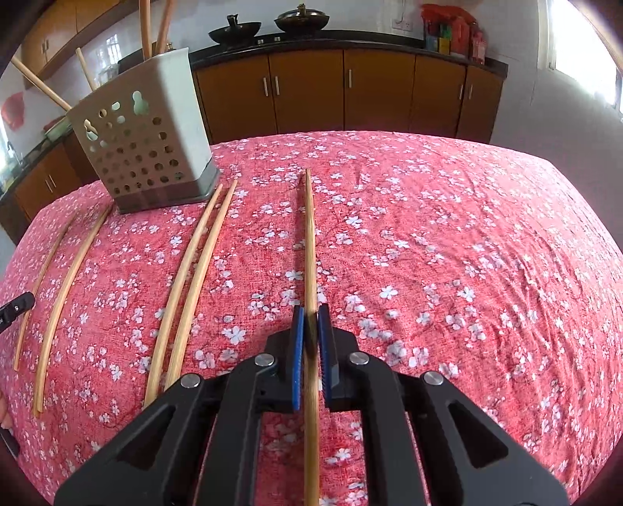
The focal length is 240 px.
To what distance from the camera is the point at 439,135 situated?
49.64 inches

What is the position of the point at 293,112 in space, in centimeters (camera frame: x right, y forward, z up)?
(-9.1, 111.7, 74.3)

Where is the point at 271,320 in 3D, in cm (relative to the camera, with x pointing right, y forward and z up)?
(-2.2, 12.9, -3.7)

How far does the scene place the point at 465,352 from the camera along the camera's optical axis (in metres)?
0.11

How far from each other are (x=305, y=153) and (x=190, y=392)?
24.9 cm

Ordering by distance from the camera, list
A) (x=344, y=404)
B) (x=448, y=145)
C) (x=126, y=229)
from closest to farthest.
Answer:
(x=344, y=404), (x=126, y=229), (x=448, y=145)

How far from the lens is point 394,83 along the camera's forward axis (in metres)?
1.01

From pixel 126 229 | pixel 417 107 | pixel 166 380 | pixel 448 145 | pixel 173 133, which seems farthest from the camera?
pixel 417 107

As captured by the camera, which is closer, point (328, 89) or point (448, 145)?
point (448, 145)

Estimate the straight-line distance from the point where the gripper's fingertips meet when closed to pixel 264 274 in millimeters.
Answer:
43

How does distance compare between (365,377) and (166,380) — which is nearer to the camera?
(365,377)

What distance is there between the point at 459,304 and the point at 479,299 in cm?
1.8

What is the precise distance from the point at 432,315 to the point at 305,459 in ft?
0.34

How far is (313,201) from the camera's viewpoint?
0.640ft

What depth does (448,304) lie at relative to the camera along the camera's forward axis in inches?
4.98

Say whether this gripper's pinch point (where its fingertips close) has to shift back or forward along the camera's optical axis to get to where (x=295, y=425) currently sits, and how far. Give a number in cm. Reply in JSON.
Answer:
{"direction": "back", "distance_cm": 3.7}

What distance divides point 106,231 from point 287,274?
22.0 centimetres

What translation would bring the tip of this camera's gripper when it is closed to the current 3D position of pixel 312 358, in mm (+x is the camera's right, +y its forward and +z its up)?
(0, -20, -14)

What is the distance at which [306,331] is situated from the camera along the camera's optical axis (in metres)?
0.12

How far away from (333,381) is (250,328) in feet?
0.23

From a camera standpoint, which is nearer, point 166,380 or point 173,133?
point 166,380

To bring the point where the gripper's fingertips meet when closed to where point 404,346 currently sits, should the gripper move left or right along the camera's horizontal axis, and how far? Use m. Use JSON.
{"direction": "right", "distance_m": 0.047}

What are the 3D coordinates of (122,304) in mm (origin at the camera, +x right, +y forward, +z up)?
(-139, 135, -38)

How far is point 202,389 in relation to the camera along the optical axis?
0.06m

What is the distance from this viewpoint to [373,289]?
0.453ft

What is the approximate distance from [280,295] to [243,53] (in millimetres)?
1235

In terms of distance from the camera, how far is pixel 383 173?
0.22 m
